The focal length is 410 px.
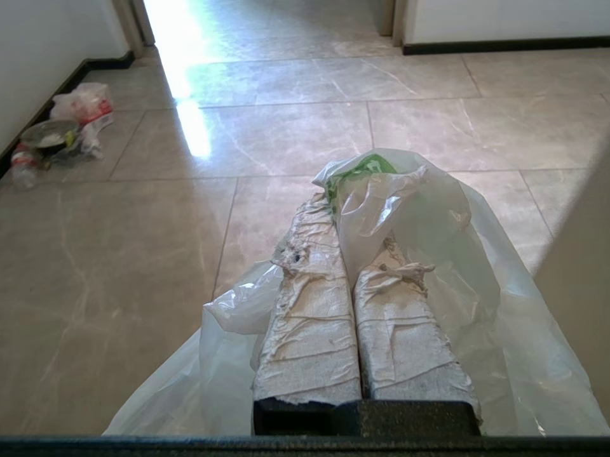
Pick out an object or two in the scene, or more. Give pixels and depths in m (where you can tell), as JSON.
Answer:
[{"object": "floor", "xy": [89, 286], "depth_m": 0.979}, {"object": "bag", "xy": [425, 254]}]

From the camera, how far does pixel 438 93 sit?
4.942 feet

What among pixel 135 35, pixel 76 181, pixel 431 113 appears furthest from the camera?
pixel 135 35

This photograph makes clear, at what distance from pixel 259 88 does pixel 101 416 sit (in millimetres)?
1245

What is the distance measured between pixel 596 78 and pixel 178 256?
162.2cm

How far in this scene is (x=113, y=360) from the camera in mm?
843

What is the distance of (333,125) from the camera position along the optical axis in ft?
4.564

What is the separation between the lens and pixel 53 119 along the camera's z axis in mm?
1366

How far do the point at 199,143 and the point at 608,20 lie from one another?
167.0 centimetres

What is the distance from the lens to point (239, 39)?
196.0 cm

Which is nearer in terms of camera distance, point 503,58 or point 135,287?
point 135,287

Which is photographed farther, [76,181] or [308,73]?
[308,73]

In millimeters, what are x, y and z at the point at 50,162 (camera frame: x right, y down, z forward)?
(-820, -214, 1320)

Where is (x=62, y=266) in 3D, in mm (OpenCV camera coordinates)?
(-607, 96, 1026)

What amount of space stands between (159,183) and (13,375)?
61.3 cm

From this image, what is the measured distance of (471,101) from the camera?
1459 mm

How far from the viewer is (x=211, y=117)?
4.834 ft

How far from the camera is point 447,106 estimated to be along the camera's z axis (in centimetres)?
144.1
